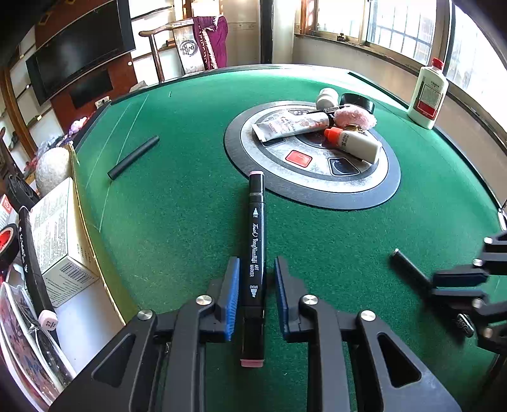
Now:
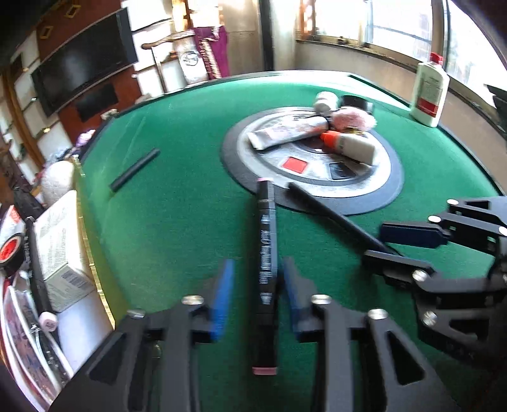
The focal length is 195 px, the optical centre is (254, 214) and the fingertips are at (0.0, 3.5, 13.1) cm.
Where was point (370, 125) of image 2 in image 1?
[371, 124]
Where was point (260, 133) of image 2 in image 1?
[264, 126]
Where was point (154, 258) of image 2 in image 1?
[156, 249]
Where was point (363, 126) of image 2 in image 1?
[365, 124]
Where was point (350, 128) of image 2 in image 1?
[352, 125]
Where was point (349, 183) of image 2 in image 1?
[352, 179]
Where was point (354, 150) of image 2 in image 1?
[356, 147]
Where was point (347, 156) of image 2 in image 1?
[349, 152]
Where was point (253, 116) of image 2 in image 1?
[256, 108]
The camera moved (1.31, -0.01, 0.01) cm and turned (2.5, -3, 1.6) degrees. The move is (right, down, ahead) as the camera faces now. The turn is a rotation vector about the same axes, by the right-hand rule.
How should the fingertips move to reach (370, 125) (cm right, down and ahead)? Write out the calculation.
Same point in image 1: (371, 124)
Lens distortion: too large to triangulate
Estimated depth: about 19.0 cm
Right of the camera: about 14.4 cm
Down from the camera: about -11.0 cm
Offset = (right, down, depth) - fingertips = (14.4, -11.0, 19.0) - (0.0, 3.5, 13.1) = (14.4, -14.5, 5.9) cm
Is that point where the fingertips would close? no
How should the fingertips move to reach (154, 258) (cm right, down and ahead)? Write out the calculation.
Same point in image 1: (156, 249)
Lens distortion: too large to triangulate
Estimated depth: about 14.1 cm
Right of the camera: about -8.1 cm
Down from the camera: about 3.6 cm
Offset = (right, down, depth) - fingertips = (-8.1, 3.6, 14.1) - (0.0, 3.5, 13.1) = (-8.1, 0.1, 1.0) cm
Is that point where the fingertips would close? no
